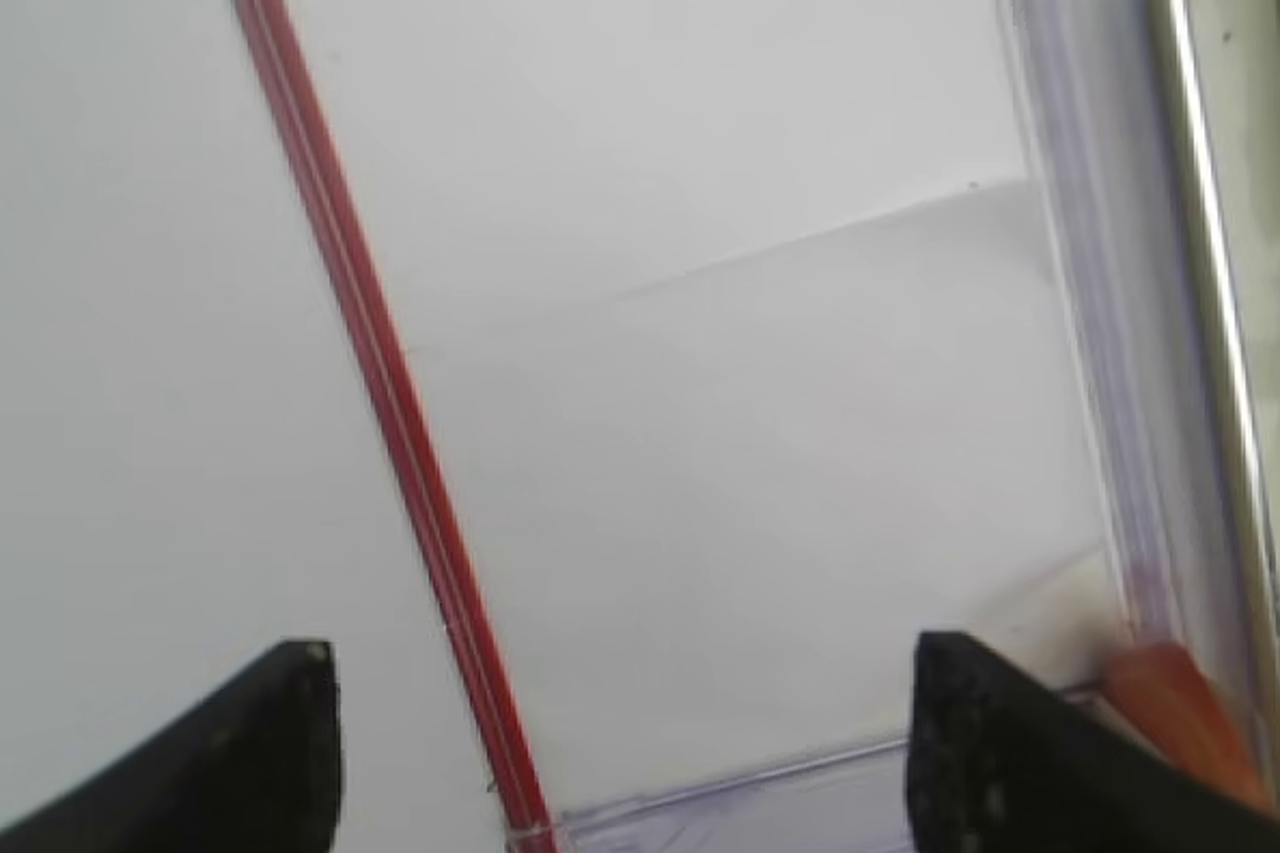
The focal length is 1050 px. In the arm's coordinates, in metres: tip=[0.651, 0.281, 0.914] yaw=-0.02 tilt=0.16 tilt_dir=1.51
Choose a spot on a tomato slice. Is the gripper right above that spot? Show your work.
Tomato slice: at (1156, 683)
Where the gripper would land: (613, 460)
Error right in the picture ~ 0.115 m
Error up in the picture ~ -0.041 m
Picture right, in the arm's axes = (cos(yaw), sin(yaw)) = (cos(-0.02), sin(-0.02)) = (1.000, -0.020)
Picture up, in the arm's axes = (-sin(yaw), cos(yaw)) = (0.020, 1.000)
Move = error right * picture right + error up * picture up = 0.115 * (1.000, -0.020) + (-0.041) * (0.020, 1.000) = (0.114, -0.043) m
New position = tip + move = (0.651, 0.281) + (0.114, -0.043) = (0.765, 0.238) m
Distance to move = sqrt(0.114**2 + (-0.043)**2) = 0.122 m
Lined up (within 0.02 m)? 0.122 >= 0.02, so no
